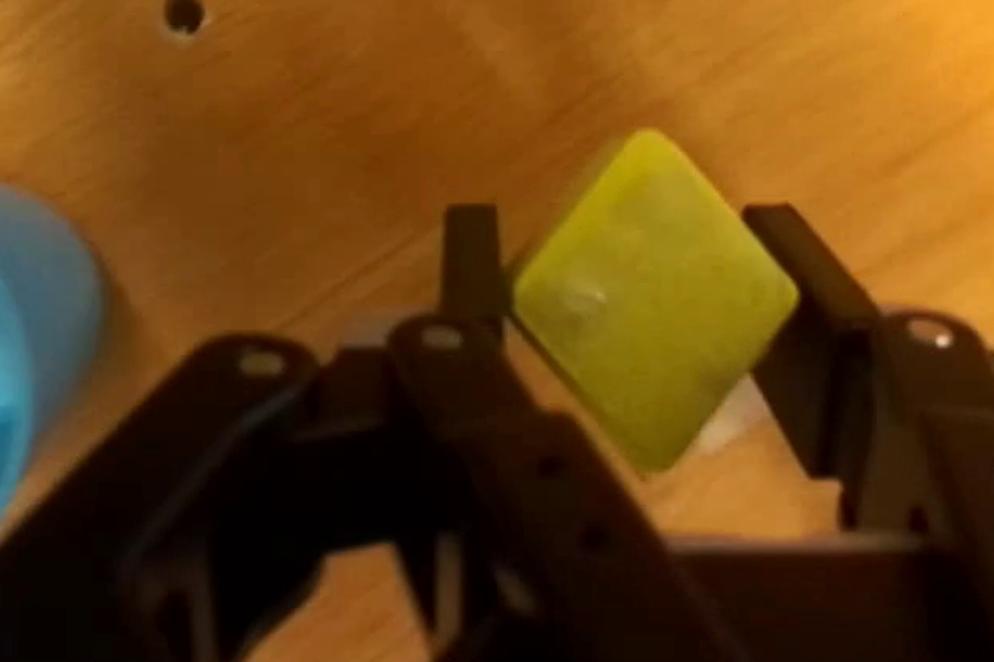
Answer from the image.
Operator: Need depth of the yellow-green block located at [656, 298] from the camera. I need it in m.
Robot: 0.151 meters
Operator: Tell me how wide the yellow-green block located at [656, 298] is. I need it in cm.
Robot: 3.1 centimeters
